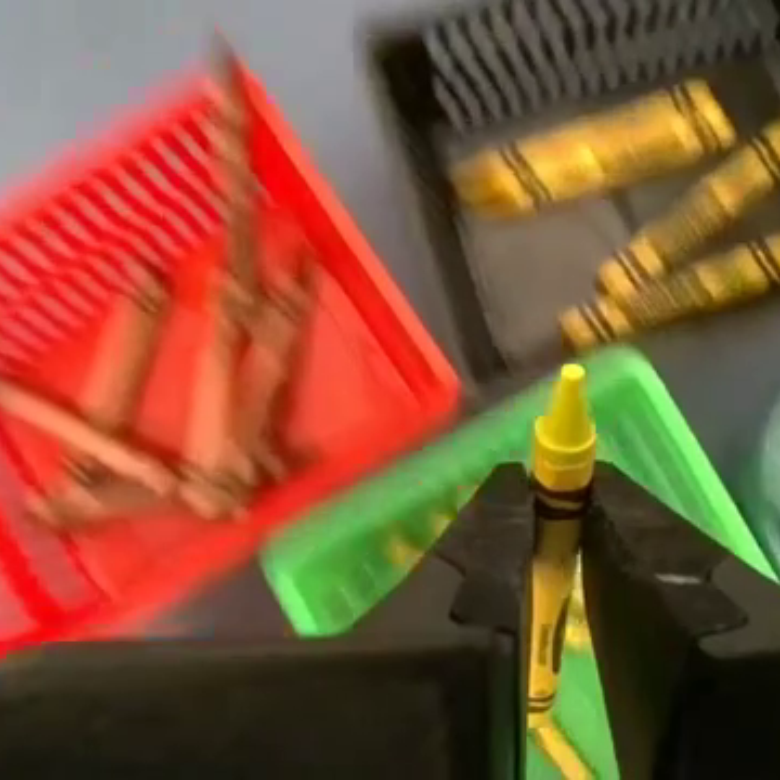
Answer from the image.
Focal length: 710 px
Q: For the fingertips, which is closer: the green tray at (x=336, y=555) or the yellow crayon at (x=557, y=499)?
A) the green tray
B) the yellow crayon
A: B) the yellow crayon
